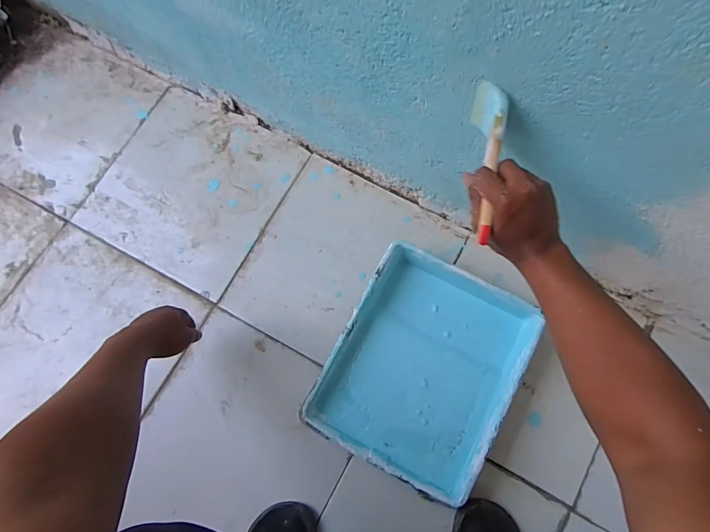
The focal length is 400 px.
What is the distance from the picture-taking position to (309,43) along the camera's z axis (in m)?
0.583

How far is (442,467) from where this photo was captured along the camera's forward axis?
0.604 m

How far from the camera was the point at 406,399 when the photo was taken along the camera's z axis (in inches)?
25.30

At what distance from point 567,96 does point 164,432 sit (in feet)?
2.510

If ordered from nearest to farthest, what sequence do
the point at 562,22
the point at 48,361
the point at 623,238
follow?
the point at 562,22 → the point at 623,238 → the point at 48,361

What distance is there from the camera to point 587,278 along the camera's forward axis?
1.367ft

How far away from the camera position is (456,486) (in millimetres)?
589

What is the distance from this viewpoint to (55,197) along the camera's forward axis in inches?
32.91

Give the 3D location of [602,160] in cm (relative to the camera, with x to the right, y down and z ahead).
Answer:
(29.6, -12.3, 47.8)

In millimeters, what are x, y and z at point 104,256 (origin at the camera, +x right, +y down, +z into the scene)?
(-480, -15, 781)

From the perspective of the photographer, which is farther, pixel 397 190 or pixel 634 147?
pixel 397 190

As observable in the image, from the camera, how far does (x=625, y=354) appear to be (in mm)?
353

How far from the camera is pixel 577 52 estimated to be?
15.24 inches

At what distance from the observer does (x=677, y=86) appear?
0.366 m

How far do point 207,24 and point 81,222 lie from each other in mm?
448

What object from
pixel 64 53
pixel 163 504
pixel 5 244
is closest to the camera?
pixel 163 504

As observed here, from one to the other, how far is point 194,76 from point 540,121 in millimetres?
704

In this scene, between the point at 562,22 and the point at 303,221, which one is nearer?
the point at 562,22

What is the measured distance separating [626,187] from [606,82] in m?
0.155

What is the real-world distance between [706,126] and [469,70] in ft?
0.787

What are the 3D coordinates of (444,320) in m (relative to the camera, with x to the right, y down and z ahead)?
(0.161, 0.099, 0.699)

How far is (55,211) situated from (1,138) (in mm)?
231

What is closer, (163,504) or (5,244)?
(163,504)
